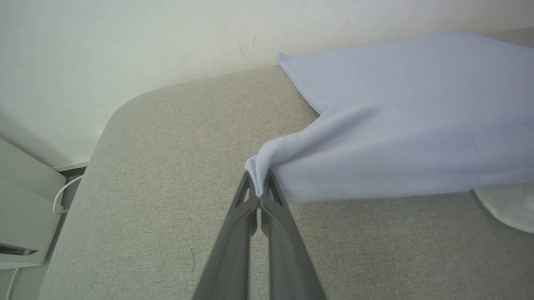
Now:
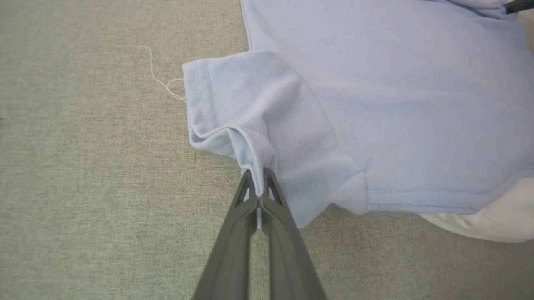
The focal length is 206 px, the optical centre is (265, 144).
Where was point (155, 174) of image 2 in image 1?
hidden
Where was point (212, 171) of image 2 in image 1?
[352, 270]
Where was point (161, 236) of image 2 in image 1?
out of view
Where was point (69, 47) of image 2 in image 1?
[218, 184]
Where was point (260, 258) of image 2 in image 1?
out of view
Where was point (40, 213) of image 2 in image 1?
out of view
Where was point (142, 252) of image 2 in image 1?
out of view
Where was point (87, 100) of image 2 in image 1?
hidden
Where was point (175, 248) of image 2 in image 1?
out of view
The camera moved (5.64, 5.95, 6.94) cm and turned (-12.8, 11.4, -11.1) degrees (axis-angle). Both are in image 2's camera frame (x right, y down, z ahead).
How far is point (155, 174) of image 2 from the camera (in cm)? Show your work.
Match in image 1: hidden, so can't triangulate
Depth by eye ≈ 13.7 cm
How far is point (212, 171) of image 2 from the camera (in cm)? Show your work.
Match in image 1: (352, 270)
Lens distortion: small
Without the rotation = (352, 270) rotated by (12.8, -11.4, 11.1) degrees = (283, 218)
Disparity in x = 283 − 212 = 71 px
Pixels from centre = 283 − 265 = 18 px
Depth = (focal length × move right − pixels from centre × move ahead) / disparity = (206 × 5.64 − 18 × 6.94) / 71 = (1161.84 − 124.92) / 71 = 1036.92 / 71 = 14.6 cm
